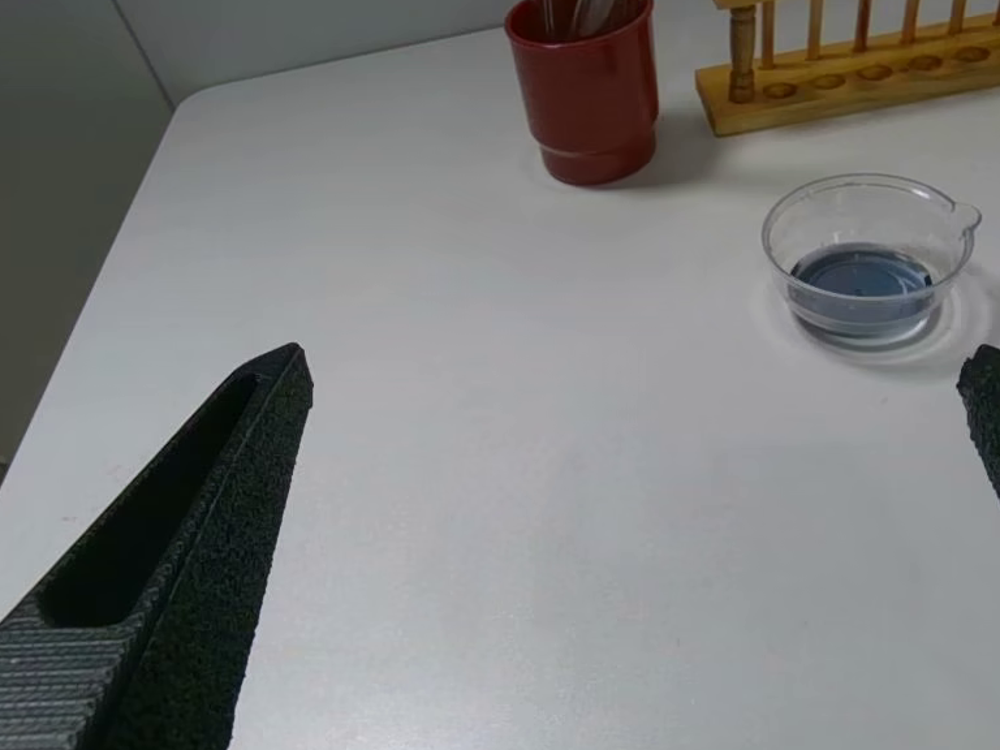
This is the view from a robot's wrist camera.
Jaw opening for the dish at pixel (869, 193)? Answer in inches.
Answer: 3.5
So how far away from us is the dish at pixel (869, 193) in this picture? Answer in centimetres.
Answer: 41.6
